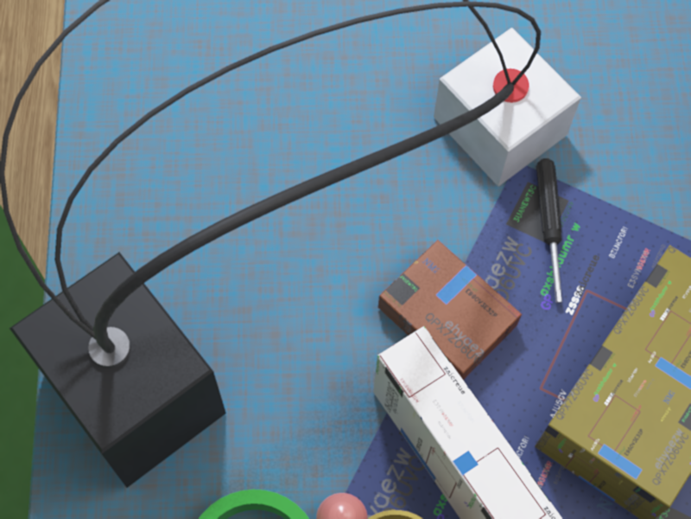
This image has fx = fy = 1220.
does the camera sit more than 50 inches from the box at (450,307)
Answer yes or no. no
What's the distance to the screwdriver at (550,215) from the camera position, in inches? 38.6
Can you tell if pixel (487,95) is closer to the camera than pixel (98,426)? Answer yes or no. no
Are the camera and pixel (621,445) separated by more than 20 inches? Answer yes or no. yes
